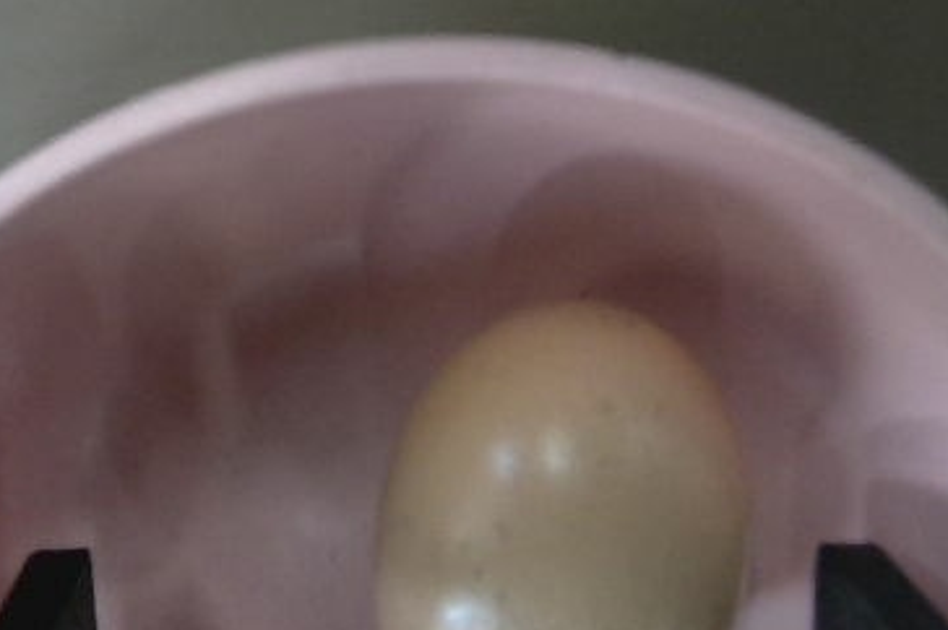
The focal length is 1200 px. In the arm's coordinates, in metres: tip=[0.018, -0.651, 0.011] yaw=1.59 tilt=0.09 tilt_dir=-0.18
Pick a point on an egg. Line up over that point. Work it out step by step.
Egg: pixel (563, 506)
Where the gripper would land: (446, 576)
Gap right in the image ≈ 0.011 m
Gap up in the image ≈ 0.024 m
Image right, in the arm's axes = (cos(yaw), sin(yaw)) = (cos(1.59), sin(1.59)) = (-0.019, 1.000)
Image up, in the arm's axes = (-sin(yaw), cos(yaw)) = (-1.000, -0.019)
Move = gap right × image right + gap up × image up = 0.011 × (-0.019, 1.000) + 0.024 × (-1.000, -0.019) = (-0.024, 0.011) m
Target = tip + move = (0.018, -0.651) + (-0.024, 0.011) = (-0.006, -0.640) m
Length of the move = √((-0.024)² + 0.011²) = 0.026 m
Already lined up (within 0.02 m)? 0.026 ≥ 0.02, so no
